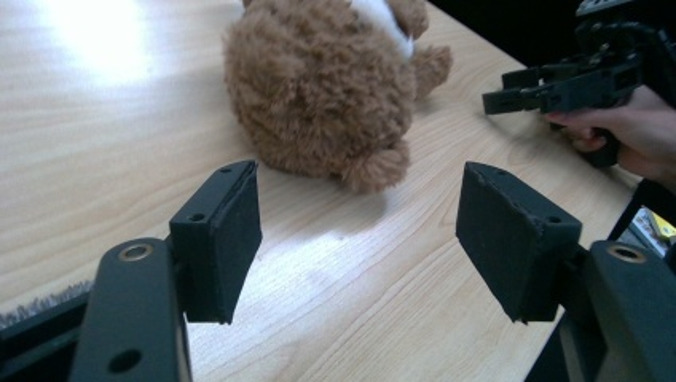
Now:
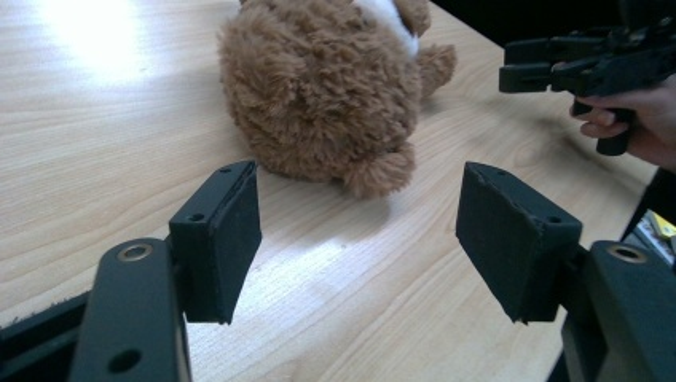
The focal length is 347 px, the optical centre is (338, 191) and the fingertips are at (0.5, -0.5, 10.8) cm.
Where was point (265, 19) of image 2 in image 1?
[267, 23]
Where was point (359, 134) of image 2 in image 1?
[356, 131]
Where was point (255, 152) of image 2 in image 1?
[257, 148]
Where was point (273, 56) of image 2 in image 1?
[274, 58]
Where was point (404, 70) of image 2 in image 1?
[399, 71]
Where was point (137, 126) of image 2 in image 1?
[145, 123]
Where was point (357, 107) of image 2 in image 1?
[354, 106]
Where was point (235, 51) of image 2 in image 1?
[238, 53]
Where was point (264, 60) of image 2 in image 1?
[266, 61]
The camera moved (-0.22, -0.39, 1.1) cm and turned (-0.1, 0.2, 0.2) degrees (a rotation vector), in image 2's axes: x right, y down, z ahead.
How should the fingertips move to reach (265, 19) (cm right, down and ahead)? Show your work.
In image 1: (267, 23)
Lens distortion: small
Corrected for the turn = (267, 23) rotated by (0.1, -0.2, -0.2) degrees = (265, 22)
Parallax in y = 22 - 19 = 3 px, too small to triangulate
Depth: about 18.8 cm
Right of the camera = (x - centre x) * depth / focal length = (265 - 338) * 18.8 / 347 = -4.0 cm
Down from the camera = (y - centre y) * depth / focal length = (19 - 191) * 18.8 / 347 = -9.3 cm
From the fingertips = (right, down, depth) - fingertips = (-4.0, -9.3, 18.8) - (0.5, -0.5, 10.8) = (-4.5, -8.8, 8.0) cm
Would the fingertips close on that exact spot? no
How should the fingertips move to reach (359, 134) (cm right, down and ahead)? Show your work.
In image 1: (356, 131)
Lens distortion: small
Corrected for the turn = (356, 131) rotated by (0.1, -0.2, -0.2) degrees = (355, 130)
Parallax in x = 355 - 359 = -4 px, too small to triangulate
Depth: about 21.2 cm
Right of the camera = (x - centre x) * depth / focal length = (359 - 338) * 21.2 / 347 = 1.3 cm
Down from the camera = (y - centre y) * depth / focal length = (134 - 191) * 21.2 / 347 = -3.5 cm
From the fingertips = (right, down, depth) - fingertips = (1.3, -3.5, 21.2) - (0.5, -0.5, 10.8) = (0.8, -3.0, 10.4) cm
Would the fingertips close on that exact spot? no
